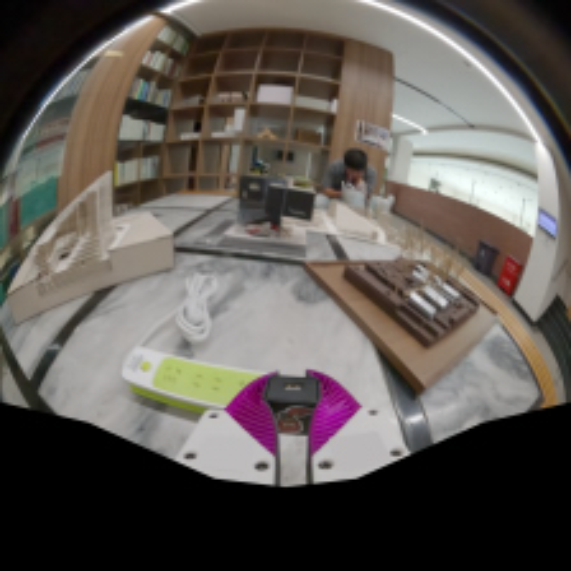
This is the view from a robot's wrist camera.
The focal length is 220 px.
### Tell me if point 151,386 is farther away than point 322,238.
No.

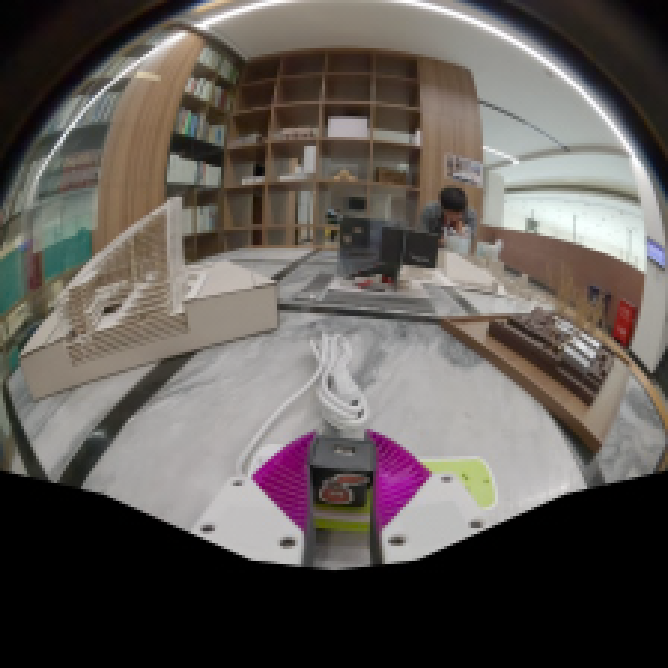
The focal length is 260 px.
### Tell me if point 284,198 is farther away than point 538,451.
Yes.

